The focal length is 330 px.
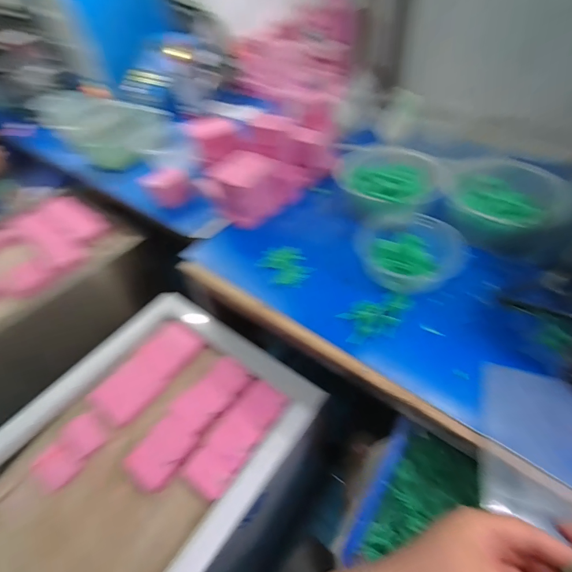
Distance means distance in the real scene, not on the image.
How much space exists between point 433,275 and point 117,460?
554 mm

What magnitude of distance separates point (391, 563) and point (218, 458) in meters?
0.344

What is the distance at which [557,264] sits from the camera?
433mm

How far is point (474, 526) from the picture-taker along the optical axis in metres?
0.209

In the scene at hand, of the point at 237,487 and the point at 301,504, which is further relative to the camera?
the point at 301,504

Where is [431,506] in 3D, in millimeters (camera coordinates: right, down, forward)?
(182, 276, 404)

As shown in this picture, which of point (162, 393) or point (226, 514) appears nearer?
point (226, 514)

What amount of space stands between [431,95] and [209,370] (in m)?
0.896

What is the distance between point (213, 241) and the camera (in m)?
0.588

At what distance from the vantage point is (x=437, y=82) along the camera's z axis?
2.819 ft

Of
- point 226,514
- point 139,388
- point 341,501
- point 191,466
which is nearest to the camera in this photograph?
point 226,514

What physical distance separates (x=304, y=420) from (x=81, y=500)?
1.126ft

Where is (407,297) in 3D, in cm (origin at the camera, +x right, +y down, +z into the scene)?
(16.5, 1.7, 44.8)

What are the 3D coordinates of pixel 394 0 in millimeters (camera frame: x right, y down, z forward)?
(228, -596, 700)

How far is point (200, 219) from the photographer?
2.187 ft

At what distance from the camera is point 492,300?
1.478ft

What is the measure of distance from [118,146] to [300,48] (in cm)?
50.8

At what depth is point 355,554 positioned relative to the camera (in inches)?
15.31

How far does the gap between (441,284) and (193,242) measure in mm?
410

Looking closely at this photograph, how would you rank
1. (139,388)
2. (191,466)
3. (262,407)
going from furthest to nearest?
(139,388), (262,407), (191,466)

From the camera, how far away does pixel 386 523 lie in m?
0.406

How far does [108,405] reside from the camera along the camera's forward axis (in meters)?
0.582

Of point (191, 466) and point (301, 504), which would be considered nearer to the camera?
point (191, 466)
